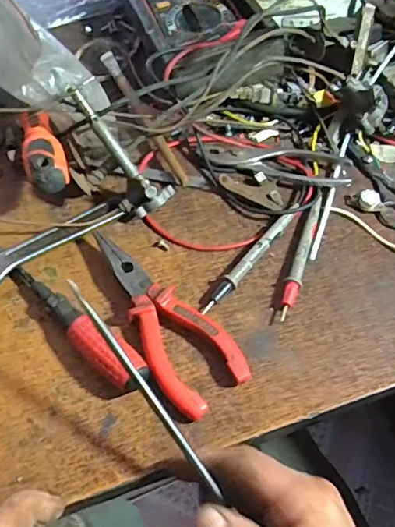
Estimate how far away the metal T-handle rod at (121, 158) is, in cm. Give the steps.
Opposite edges: (67, 89), (171, 197)
Real size parallel to the image plane ≈ 11.0 cm
Size in pixels = √((171 − 67)² + (197 − 89)²) = 150 px
Focal length ≈ 490 px
Distance = focal length × real size / size in pixels = 490 × 11.0 / 150 = 35.9 cm
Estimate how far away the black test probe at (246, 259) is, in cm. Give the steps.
Opposite edges: (288, 213), (203, 314)
Real size parallel to the image plane ≈ 9.9 cm
Size in pixels = √((288 − 203)² + (314 − 213)²) = 132 px
Distance = focal length × real size / size in pixels = 490 × 9.9 / 132 = 36.8 cm
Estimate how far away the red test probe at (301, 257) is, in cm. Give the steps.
Opposite edges: (321, 194), (281, 321)
Real size parallel to the image plane ≈ 10.3 cm
Size in pixels = √((321 − 281)² + (321 − 194)²) = 133 px
Distance = focal length × real size / size in pixels = 490 × 10.3 / 133 = 37.9 cm
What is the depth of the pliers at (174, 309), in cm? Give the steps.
Opposite edges: (94, 232), (200, 419)
Real size parallel to the image plane ≈ 14.4 cm
Size in pixels = √((200 − 94)² + (419 − 232)²) = 215 px
Distance = focal length × real size / size in pixels = 490 × 14.4 / 215 = 32.8 cm
